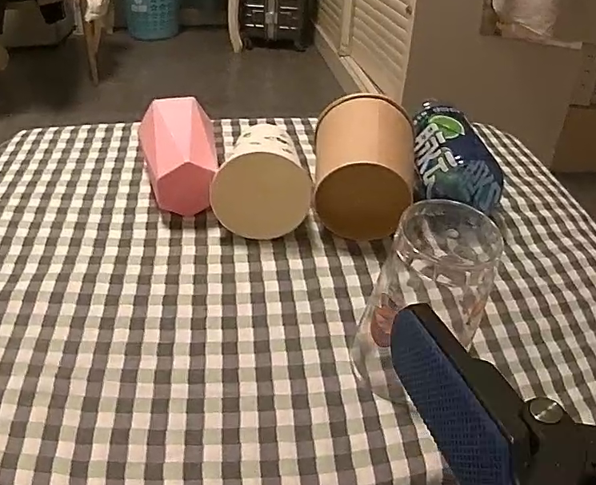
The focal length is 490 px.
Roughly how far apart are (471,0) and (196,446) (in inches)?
48.45

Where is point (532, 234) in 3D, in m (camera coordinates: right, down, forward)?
(0.205, 0.000, 0.396)

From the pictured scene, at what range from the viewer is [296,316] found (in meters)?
0.311

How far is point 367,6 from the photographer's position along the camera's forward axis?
1.642m

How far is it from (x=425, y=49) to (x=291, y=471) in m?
1.169

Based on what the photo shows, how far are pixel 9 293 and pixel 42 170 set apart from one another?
16.1 cm

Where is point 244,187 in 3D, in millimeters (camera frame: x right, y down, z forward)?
(-37, -38, 343)

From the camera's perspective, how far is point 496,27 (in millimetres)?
1160

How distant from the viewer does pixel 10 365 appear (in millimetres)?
247

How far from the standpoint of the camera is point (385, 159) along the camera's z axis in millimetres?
334

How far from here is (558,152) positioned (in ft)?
4.921

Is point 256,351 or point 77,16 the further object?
point 77,16

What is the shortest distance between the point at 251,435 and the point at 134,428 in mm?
60

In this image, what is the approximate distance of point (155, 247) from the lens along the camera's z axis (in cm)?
34.8

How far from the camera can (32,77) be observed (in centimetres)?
179.5

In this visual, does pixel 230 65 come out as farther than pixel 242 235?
Yes

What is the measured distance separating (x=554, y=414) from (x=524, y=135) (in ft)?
4.984

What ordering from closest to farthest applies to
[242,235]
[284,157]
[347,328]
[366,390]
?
[366,390], [347,328], [284,157], [242,235]

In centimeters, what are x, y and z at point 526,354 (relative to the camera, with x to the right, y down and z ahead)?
(15.4, 7.7, 29.8)

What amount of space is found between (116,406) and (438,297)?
0.172 metres

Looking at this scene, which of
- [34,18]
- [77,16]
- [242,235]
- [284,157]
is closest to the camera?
[284,157]

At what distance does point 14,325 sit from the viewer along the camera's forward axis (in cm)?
26.9
